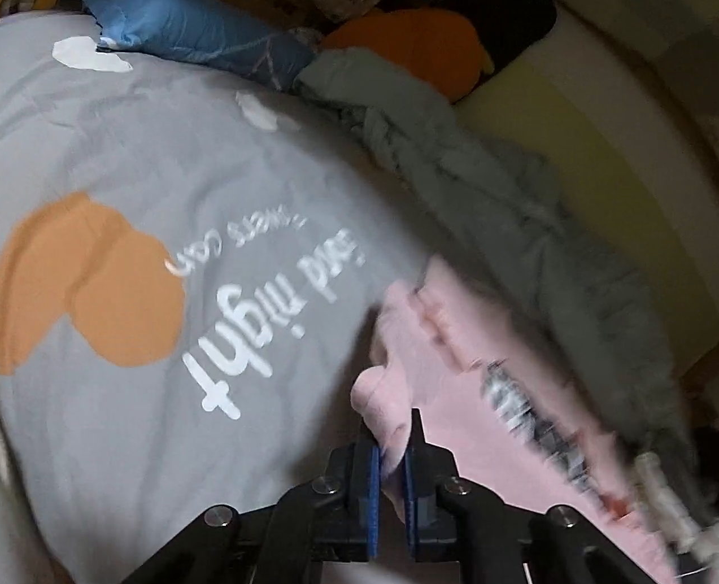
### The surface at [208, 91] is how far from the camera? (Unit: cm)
36 cm

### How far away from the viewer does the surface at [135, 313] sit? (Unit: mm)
132 mm

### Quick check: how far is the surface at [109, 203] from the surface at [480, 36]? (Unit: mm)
1172 mm

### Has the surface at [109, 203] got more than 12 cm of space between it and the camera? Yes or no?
Yes

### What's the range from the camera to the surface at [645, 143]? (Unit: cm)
82 cm

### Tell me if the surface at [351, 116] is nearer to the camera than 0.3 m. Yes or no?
No

